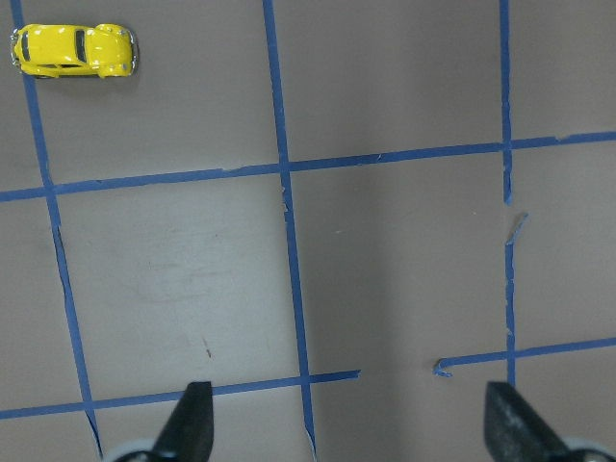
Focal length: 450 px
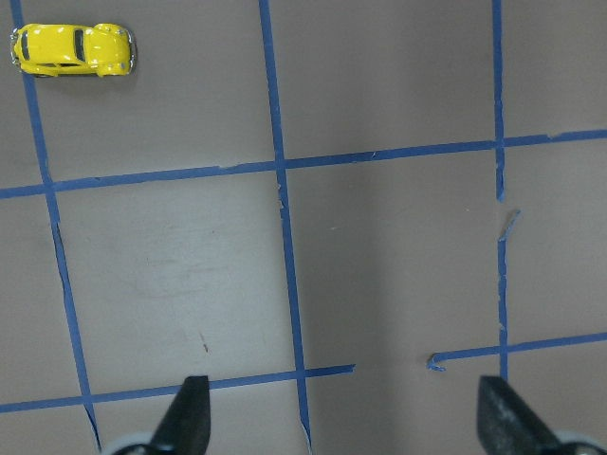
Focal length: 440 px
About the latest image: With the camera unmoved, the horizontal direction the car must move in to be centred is right.
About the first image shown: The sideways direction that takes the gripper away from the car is right.
